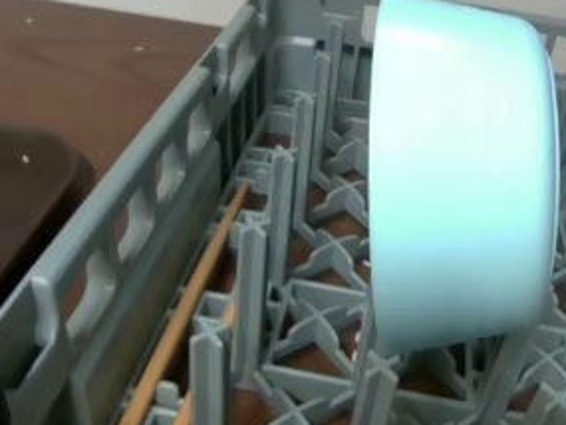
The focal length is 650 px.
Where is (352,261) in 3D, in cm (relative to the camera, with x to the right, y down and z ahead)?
(3.7, 2.5, 33.9)

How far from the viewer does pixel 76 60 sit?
541 mm

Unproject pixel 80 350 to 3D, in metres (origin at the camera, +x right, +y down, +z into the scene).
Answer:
(-0.069, 0.047, 0.231)

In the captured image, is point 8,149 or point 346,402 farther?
point 8,149

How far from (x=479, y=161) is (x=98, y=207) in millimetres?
138

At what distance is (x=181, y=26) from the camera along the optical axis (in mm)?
609

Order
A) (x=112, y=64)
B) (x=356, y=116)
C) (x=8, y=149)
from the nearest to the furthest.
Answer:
1. (x=8, y=149)
2. (x=356, y=116)
3. (x=112, y=64)

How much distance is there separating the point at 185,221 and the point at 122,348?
0.077 m

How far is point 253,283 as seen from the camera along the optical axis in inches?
9.94

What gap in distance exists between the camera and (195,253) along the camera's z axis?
1.111ft

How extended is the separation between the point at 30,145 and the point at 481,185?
0.344 meters

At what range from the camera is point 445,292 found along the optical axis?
167mm

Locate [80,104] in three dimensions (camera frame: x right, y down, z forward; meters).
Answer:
(-0.148, -0.080, 0.486)

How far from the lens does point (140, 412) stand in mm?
261

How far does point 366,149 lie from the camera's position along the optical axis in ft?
1.373

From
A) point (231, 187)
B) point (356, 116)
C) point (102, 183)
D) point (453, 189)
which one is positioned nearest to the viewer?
point (453, 189)

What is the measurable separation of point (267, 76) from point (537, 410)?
1.020 ft

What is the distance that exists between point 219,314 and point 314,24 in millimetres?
234

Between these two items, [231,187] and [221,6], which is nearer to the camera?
[231,187]

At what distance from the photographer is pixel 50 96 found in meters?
0.491

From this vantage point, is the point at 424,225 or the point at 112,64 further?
the point at 112,64

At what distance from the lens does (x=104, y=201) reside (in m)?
0.236
